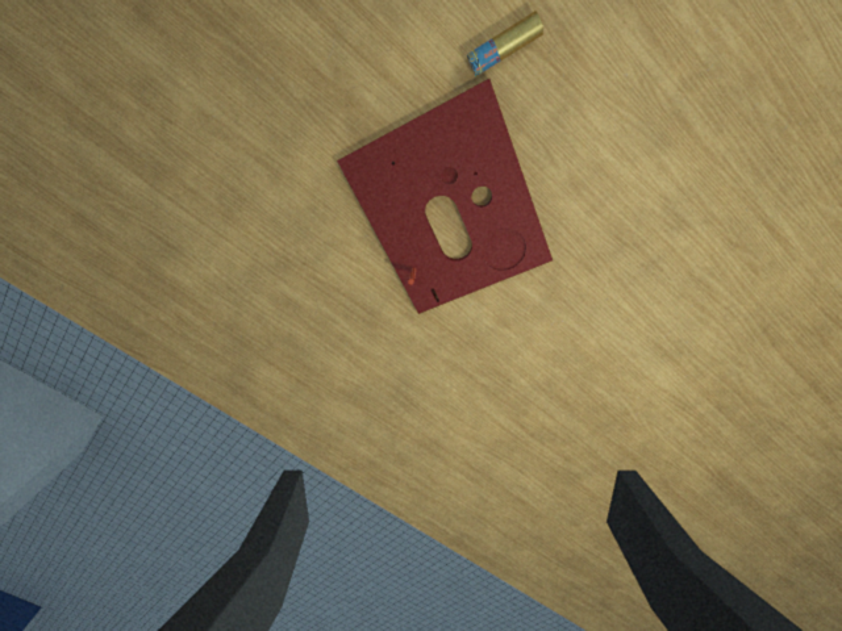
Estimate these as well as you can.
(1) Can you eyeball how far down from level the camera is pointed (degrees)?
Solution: 62 deg
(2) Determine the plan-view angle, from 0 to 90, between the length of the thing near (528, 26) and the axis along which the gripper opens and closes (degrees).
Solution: 28 deg
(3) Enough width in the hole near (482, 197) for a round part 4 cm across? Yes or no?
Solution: No
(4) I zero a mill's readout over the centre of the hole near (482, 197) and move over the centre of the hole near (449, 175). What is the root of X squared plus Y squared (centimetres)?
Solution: 4 cm
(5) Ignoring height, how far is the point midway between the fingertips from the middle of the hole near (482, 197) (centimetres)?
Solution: 3 cm
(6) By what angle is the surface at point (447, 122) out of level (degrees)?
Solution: 0 deg
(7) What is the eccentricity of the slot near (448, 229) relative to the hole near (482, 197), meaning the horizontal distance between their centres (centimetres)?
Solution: 5 cm
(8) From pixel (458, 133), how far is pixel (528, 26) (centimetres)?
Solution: 11 cm
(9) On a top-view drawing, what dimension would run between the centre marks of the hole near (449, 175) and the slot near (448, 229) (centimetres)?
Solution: 6 cm
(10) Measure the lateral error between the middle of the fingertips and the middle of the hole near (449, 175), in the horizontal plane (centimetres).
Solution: 3 cm
